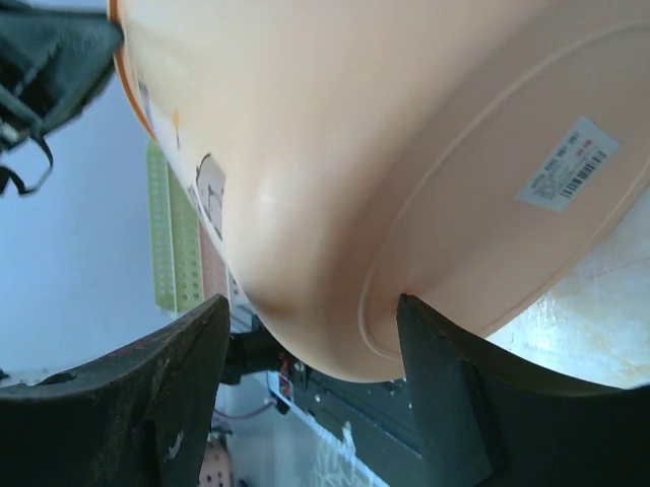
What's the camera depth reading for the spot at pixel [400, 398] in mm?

375

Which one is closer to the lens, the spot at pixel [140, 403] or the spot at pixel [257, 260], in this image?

spot at pixel [140, 403]

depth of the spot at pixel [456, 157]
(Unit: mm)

94

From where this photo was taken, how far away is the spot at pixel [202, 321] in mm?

112

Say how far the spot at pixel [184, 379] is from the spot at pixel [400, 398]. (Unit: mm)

319

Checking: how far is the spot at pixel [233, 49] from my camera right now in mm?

114

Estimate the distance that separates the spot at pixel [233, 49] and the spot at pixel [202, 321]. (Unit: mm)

79

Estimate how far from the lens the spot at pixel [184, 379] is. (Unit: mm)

96

